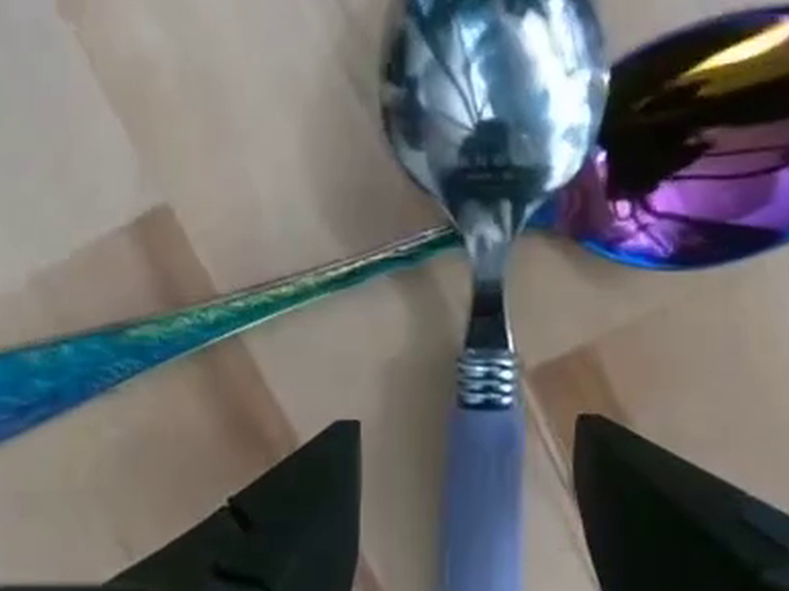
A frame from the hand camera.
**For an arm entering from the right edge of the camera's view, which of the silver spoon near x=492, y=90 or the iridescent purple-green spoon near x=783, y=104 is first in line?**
the iridescent purple-green spoon

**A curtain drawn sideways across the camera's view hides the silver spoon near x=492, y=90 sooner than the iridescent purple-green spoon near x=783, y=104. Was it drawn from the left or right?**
left

